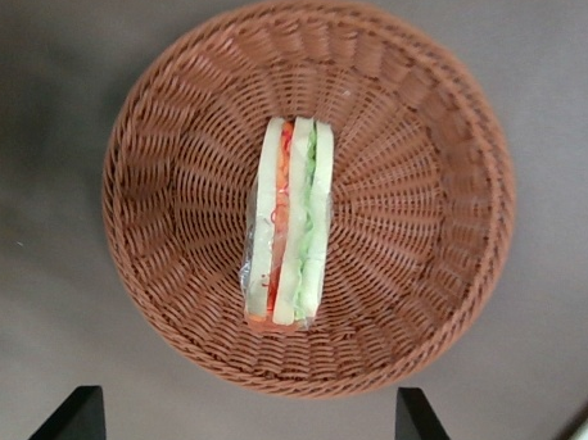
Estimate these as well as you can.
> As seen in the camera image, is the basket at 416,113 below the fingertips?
No.
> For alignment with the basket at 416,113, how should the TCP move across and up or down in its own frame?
The sideways and vertical offset from the gripper's axis to the basket at 416,113 is 10.6 cm to the right and 10.7 cm up.
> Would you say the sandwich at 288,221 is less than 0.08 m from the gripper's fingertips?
no
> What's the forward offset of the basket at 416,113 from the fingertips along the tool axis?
That'd be 22.4 cm.
